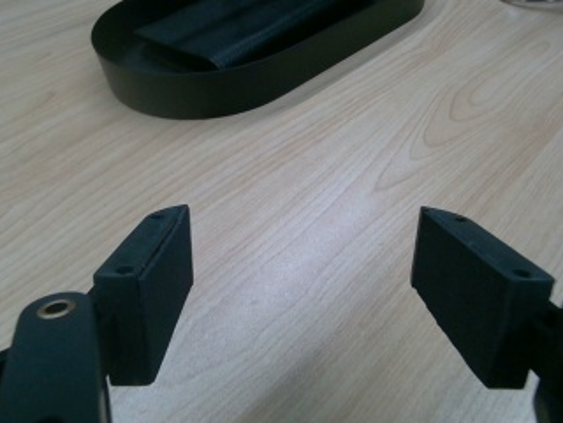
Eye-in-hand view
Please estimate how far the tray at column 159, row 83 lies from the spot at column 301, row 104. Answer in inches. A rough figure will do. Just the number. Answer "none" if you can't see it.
3
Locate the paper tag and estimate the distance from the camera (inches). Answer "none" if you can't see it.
none
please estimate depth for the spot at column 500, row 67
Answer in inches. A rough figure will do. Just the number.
10
